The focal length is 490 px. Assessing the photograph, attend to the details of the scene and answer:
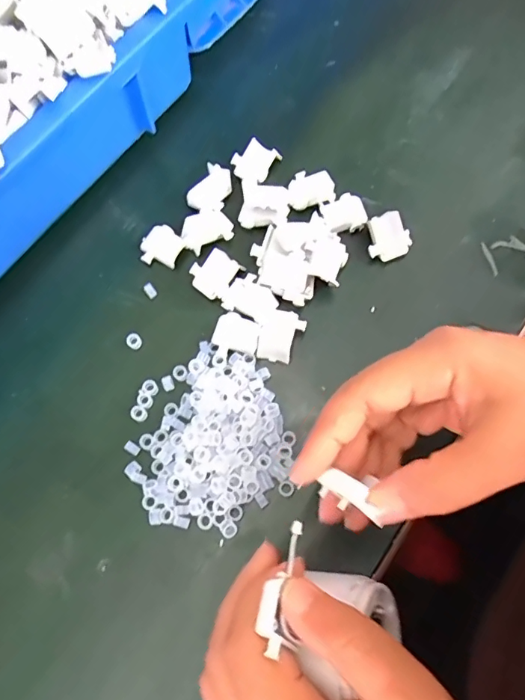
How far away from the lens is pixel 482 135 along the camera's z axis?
36.3 centimetres

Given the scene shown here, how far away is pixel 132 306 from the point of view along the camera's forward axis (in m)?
0.333

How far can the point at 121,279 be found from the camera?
0.341 meters

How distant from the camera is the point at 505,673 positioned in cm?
29.7

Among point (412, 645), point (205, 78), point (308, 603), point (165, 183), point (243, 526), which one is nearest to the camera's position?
point (308, 603)

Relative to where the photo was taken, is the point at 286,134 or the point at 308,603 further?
the point at 286,134

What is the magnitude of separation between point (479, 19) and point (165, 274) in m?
0.353

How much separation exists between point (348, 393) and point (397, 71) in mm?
321

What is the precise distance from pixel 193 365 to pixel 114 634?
0.154 metres

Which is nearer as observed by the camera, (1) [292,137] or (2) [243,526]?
(2) [243,526]

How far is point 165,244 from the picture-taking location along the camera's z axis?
0.342m

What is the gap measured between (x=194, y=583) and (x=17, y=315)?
21.6 centimetres

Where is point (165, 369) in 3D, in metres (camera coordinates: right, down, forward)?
(-0.062, 0.012, 0.312)

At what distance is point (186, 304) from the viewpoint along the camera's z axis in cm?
32.8

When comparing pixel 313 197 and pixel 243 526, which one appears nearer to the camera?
pixel 243 526

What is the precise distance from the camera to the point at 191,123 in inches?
15.41

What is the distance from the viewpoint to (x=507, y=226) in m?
0.338

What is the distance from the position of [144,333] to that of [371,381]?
176 mm

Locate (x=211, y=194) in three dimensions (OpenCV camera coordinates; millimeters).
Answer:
(-37, -113, 351)

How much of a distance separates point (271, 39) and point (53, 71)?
212 mm

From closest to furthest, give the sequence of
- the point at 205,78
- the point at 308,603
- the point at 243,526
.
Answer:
1. the point at 308,603
2. the point at 243,526
3. the point at 205,78

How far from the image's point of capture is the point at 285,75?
40.3 centimetres

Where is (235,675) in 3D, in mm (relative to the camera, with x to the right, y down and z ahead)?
(-10, 124, 186)
